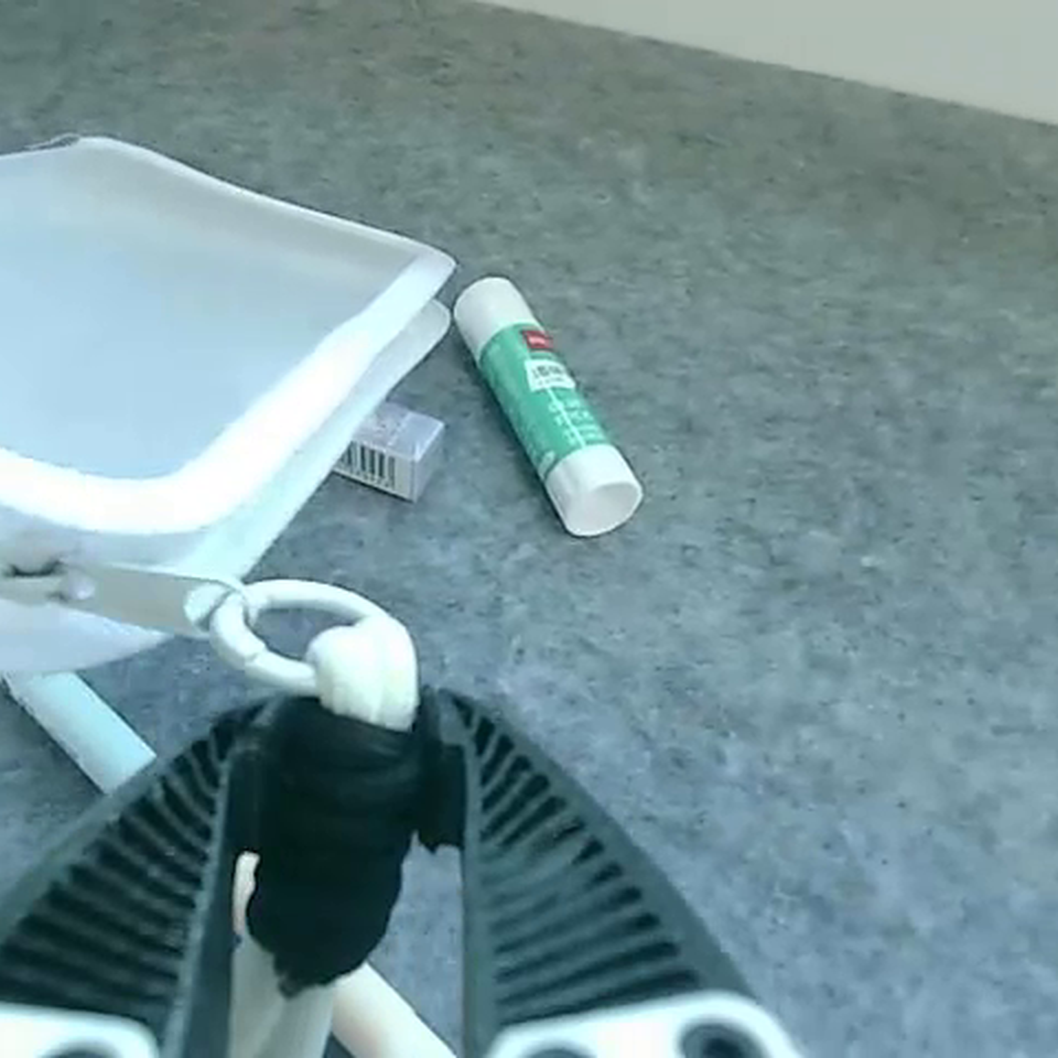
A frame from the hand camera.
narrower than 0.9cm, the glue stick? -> no
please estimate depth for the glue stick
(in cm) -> 24.5
